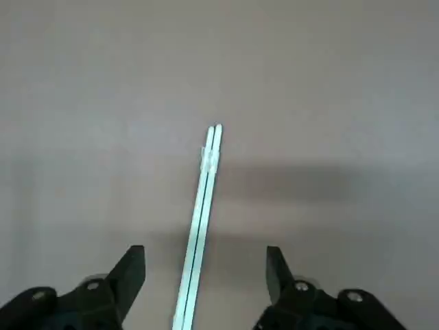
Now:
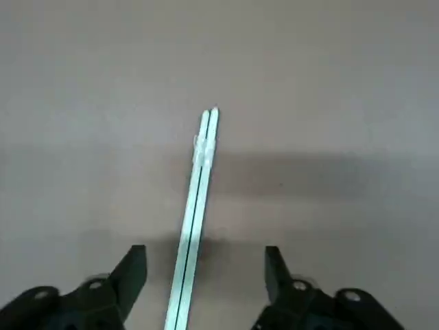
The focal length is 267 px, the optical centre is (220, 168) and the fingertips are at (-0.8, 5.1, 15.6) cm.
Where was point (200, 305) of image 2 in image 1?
[207, 293]
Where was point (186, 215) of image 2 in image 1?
[194, 214]
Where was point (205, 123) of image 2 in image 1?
[211, 136]
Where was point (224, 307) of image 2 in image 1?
[229, 296]
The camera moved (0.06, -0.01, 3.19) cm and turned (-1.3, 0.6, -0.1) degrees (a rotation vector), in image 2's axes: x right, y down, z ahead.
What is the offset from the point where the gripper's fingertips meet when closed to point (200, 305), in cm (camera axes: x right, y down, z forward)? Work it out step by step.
Same point in image 1: (207, 293)
Lens distortion: small
Without the rotation = (207, 293) rotated by (1.3, -0.6, 0.1) degrees = (204, 286)
Shift in y = 286 - 305 = -19 px
Pixels from centre = 286 - 168 = 118 px
Depth = (focal length · move down - pixels from centre · move ahead) / shift = (267 · (-0.01) - 118 · 3.19) / (-19) = (-2.67 - 376.42) / (-19) = -379.09 / (-19) = 20.0 cm
Right of the camera = (x - centre x) · depth / focal length = (200 - 220) · 20.0 / 267 = -1.5 cm
Down from the camera = (y - centre y) · depth / focal length = (305 - 168) · 20.0 / 267 = 10.3 cm
Offset = (right, down, depth) - fingertips = (-1.5, 10.3, 20.0) - (-0.8, 5.1, 15.6) = (-0.7, 5.2, 4.4) cm
If I closed now, would that point be between the fingertips? no
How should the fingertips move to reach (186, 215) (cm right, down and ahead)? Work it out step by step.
Same point in image 1: (194, 214)
Lens distortion: small
Without the rotation = (194, 214) rotated by (1.3, -0.6, 0.1) degrees = (191, 208)
Shift in y = 208 - 215 = -7 px, too small to triangulate
Estimated depth ≈ 19.0 cm
Right of the camera = (x - centre x) · depth / focal length = (186 - 220) · 19.0 / 267 = -2.4 cm
Down from the camera = (y - centre y) · depth / focal length = (215 - 168) · 19.0 / 267 = 3.3 cm
Offset = (right, down, depth) - fingertips = (-2.4, 3.3, 19.0) - (-0.8, 5.1, 15.6) = (-1.6, -1.8, 3.4) cm
If I closed now, would that point be between the fingertips? no
